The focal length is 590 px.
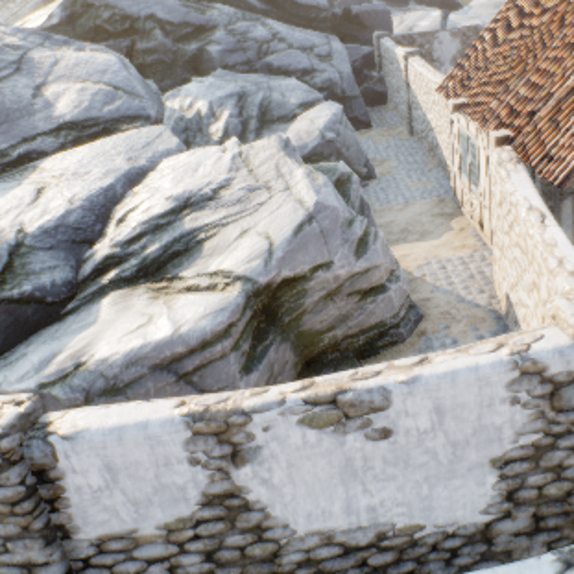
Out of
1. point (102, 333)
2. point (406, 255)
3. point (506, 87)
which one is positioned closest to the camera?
point (102, 333)

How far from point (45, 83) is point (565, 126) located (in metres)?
13.9

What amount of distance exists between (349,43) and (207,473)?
25400 millimetres

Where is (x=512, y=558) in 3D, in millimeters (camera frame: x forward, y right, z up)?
(7129, 2634, -3072)

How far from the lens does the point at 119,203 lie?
12185 mm

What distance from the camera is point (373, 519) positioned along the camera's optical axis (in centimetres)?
670

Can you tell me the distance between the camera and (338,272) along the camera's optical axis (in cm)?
976

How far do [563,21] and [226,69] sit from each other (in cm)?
1399

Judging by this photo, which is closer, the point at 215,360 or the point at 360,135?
the point at 215,360

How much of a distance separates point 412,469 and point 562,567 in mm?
1716

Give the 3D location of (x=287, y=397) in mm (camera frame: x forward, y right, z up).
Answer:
(5989, 32, -1027)

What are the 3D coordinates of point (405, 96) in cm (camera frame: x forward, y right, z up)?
(2132, 451, 726)

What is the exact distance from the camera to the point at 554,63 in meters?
10.8

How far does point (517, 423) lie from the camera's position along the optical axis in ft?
20.0

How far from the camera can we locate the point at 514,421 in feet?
20.0

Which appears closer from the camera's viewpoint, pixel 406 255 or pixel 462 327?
pixel 462 327

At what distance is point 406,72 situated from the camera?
2056 cm

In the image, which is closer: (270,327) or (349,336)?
(270,327)

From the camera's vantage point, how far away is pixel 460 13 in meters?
30.4

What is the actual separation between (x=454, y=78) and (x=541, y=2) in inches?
115

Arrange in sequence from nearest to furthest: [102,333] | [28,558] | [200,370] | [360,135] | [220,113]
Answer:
[28,558] < [200,370] < [102,333] < [220,113] < [360,135]

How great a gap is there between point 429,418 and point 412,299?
6503 mm

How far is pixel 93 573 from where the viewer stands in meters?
6.88
